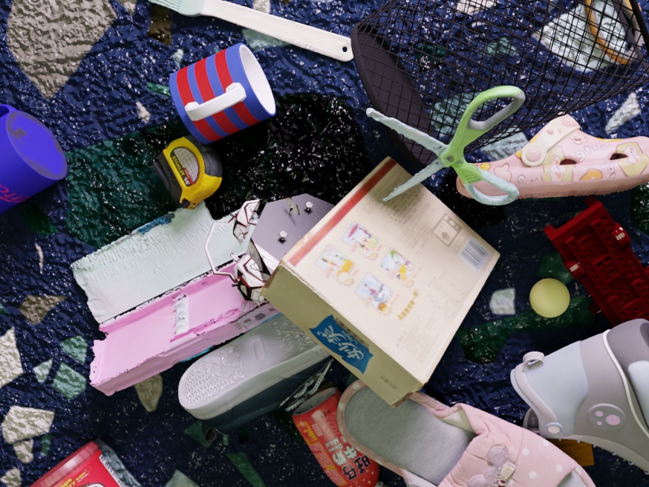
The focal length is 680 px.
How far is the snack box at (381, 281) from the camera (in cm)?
62.5
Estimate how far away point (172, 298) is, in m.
0.702
